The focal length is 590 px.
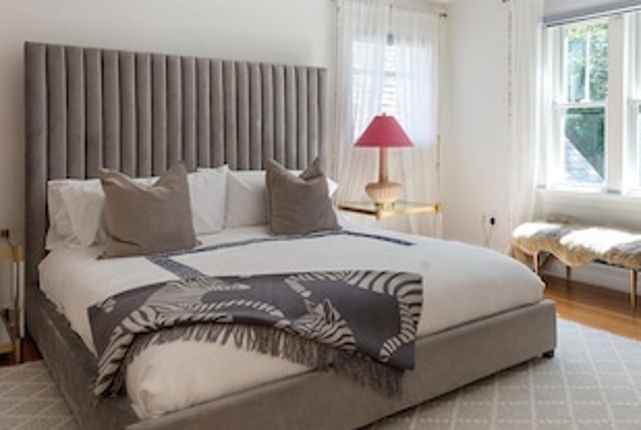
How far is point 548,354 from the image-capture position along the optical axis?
3.03 m

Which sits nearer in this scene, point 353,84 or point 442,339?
point 442,339

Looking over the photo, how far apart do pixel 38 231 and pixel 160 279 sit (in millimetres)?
1404

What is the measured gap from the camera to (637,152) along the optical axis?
13.7 ft

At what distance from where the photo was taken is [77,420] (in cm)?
250

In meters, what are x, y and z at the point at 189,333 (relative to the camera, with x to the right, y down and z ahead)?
(-0.42, 0.37, 2.06)

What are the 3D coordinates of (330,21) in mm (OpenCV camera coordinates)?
(97, -1630, 4826)

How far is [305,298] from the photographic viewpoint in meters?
2.34

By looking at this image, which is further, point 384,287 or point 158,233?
point 158,233

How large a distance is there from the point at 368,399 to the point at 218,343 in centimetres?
66

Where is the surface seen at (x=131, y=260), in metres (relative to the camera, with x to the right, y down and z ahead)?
(-0.88, 0.20, 2.99)

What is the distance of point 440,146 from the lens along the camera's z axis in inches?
219

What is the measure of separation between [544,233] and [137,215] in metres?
2.82

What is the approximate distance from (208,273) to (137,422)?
2.79 feet

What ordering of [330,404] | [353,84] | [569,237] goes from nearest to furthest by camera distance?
[330,404]
[569,237]
[353,84]

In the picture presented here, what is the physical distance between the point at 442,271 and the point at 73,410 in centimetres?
159

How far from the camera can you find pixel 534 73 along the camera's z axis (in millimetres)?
4628

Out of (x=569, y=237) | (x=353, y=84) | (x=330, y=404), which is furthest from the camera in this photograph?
(x=353, y=84)

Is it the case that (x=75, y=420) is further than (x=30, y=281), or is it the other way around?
(x=30, y=281)

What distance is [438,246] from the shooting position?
3171 mm

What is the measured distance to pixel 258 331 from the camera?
215 centimetres

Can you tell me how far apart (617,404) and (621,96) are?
2.53 meters

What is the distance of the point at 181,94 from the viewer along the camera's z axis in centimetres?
403
